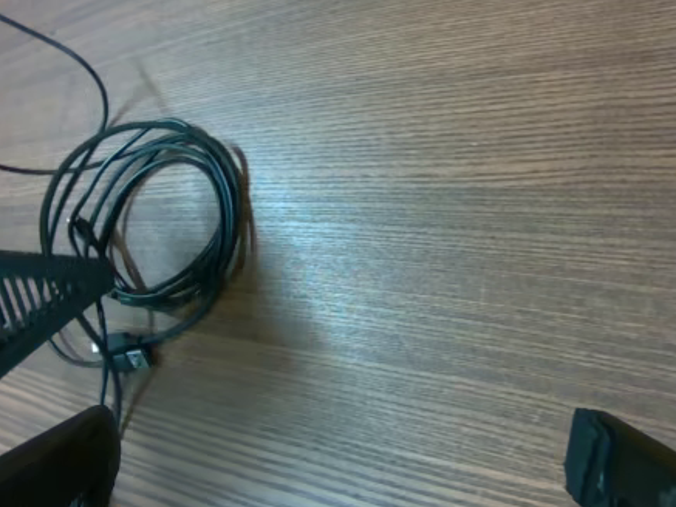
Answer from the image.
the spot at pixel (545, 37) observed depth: 216 mm
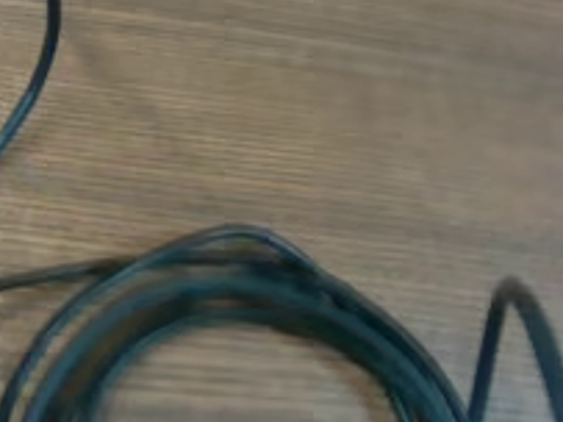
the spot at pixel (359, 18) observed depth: 293 mm
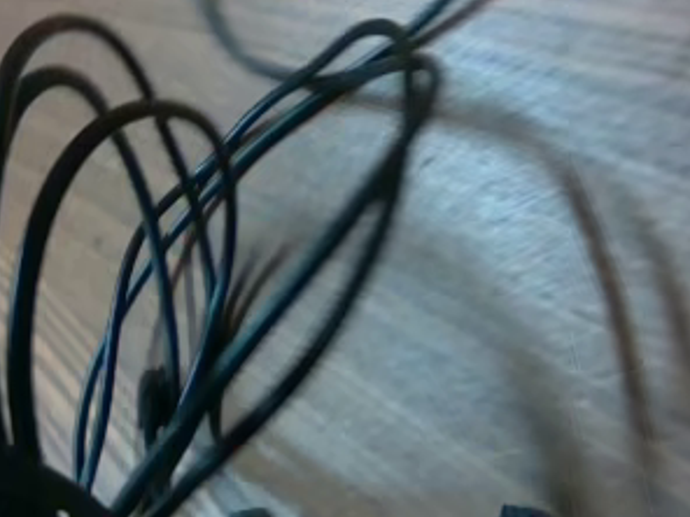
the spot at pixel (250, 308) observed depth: 198 mm
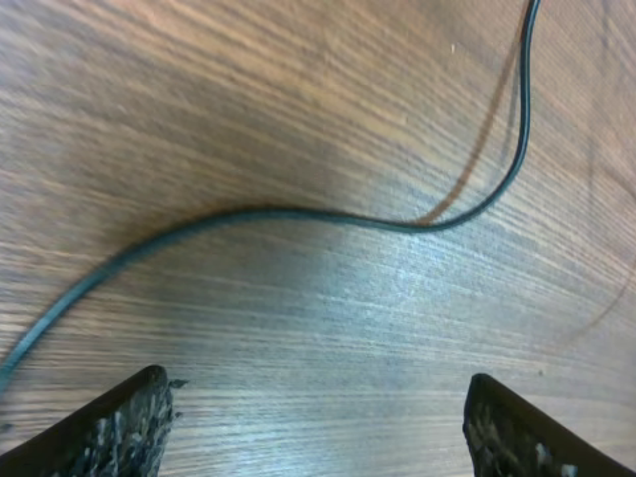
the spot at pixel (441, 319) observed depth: 183 mm
